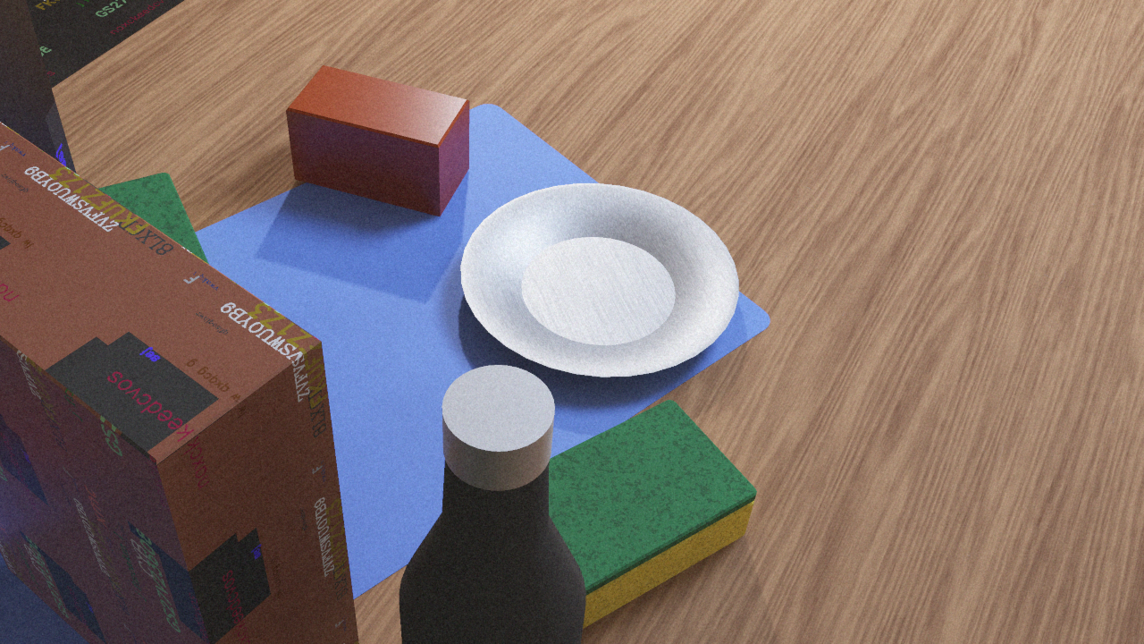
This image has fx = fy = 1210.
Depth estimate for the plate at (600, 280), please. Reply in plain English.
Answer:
By my estimate, the plate at (600, 280) is 68.7 cm from the camera.
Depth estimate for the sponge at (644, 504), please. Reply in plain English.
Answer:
By my estimate, the sponge at (644, 504) is 54.4 cm from the camera.
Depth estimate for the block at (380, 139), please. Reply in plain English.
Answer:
By my estimate, the block at (380, 139) is 69.3 cm from the camera.
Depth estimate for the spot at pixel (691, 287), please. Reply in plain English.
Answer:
By my estimate, the spot at pixel (691, 287) is 68.2 cm from the camera.
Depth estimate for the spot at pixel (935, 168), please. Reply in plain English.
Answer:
By my estimate, the spot at pixel (935, 168) is 78.6 cm from the camera.
